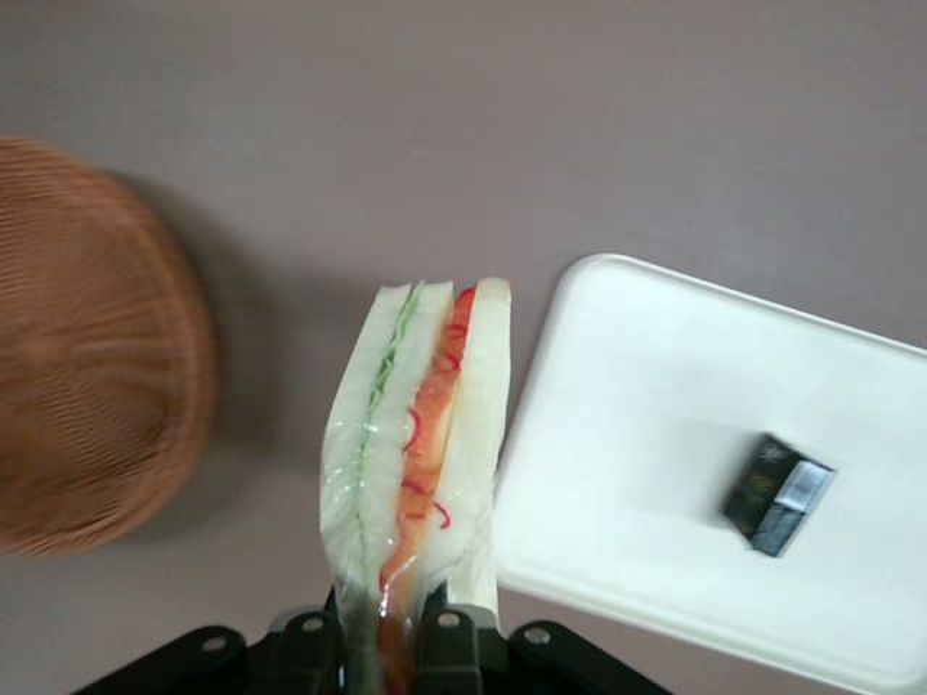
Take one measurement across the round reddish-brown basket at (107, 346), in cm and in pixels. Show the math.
True size: about 25.3 cm
Edge pixels: (108, 175), (108, 539)
Size in pixels = 539 - 175 = 364 px
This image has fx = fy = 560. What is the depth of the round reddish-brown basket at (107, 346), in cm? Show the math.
Depth = focal length * true size / size in pixels = 560 * 25.3 / 364 = 38.9 cm
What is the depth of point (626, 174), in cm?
39.0
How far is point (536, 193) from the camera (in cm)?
39.6
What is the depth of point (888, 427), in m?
0.406
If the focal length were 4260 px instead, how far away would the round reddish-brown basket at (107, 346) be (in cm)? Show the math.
Depth = focal length * true size / size in pixels = 4260 * 25.3 / 364 = 296.1 cm
